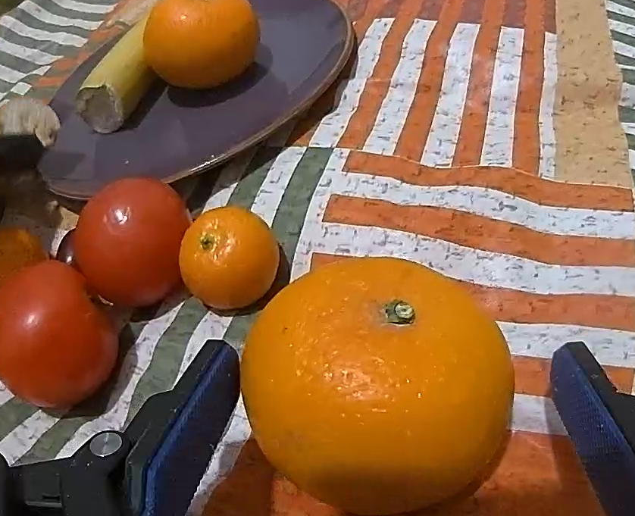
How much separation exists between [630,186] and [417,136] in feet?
0.295

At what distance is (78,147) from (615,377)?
0.272m

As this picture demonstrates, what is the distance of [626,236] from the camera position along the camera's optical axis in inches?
5.45

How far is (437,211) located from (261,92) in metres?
0.116

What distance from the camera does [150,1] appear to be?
330 mm

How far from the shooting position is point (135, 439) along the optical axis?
79 mm

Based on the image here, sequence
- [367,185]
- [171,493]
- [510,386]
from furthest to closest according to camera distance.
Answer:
[367,185], [510,386], [171,493]

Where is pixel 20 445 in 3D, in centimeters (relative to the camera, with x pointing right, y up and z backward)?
(-10.3, -6.3, -12.6)

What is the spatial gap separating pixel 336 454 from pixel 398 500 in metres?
0.019

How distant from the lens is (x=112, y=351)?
14.4 centimetres

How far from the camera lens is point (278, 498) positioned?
0.381 ft

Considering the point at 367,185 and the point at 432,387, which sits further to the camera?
the point at 367,185

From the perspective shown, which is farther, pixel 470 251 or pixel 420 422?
pixel 470 251

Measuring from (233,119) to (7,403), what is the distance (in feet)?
0.529

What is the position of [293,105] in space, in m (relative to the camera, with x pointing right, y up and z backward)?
(-0.011, 0.064, -0.191)

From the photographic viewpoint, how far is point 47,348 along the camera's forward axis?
0.406 feet

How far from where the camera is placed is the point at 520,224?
151mm

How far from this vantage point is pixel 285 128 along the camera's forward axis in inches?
8.02

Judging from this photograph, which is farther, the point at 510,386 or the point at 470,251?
the point at 470,251

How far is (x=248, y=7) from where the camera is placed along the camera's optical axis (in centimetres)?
21.5

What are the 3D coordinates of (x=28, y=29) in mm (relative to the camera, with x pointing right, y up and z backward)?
(-291, 209, -351)

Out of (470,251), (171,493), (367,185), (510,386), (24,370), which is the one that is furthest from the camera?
(367,185)

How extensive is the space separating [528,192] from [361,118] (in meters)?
0.079
